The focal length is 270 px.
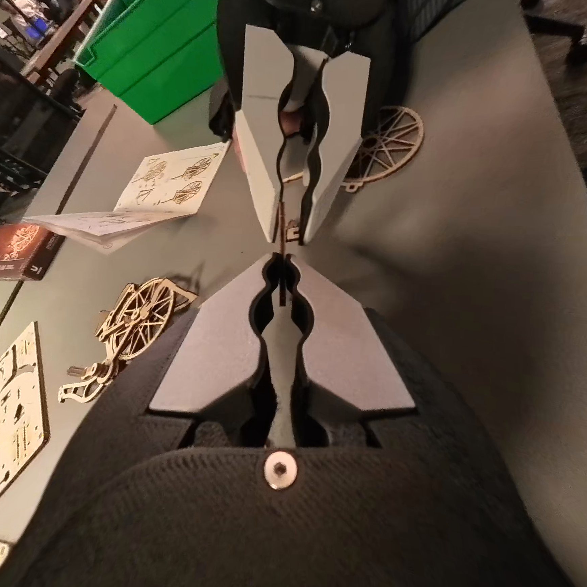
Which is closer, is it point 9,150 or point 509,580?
point 509,580

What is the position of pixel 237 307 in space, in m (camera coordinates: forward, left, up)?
(0.096, 0.020, -0.005)

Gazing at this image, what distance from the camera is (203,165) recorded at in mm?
280

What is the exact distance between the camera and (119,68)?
1.027 ft

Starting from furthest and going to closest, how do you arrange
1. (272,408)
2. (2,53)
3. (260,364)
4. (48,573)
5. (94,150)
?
(2,53)
(94,150)
(272,408)
(260,364)
(48,573)

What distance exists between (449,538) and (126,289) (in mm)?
256

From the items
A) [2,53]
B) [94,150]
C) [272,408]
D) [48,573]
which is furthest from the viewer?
[2,53]

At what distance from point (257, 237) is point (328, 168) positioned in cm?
8.3

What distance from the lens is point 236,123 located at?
5.22 inches

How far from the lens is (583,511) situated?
0.09 m

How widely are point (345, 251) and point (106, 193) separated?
376 millimetres

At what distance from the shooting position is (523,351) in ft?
0.38

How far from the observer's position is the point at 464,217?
5.69 inches

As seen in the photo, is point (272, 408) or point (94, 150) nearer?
point (272, 408)

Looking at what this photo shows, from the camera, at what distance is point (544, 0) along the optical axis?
1.01 m

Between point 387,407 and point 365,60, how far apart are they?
0.548 feet

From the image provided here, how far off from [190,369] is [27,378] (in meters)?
0.32

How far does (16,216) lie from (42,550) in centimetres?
453.6

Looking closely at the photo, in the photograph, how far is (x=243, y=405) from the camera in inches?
2.71

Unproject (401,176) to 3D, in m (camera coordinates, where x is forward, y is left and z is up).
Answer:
(0.170, -0.067, 0.073)

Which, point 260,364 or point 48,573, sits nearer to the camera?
point 48,573

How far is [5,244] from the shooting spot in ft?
1.37

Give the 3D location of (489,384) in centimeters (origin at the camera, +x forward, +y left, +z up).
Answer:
(11.5, -8.0, -3.7)
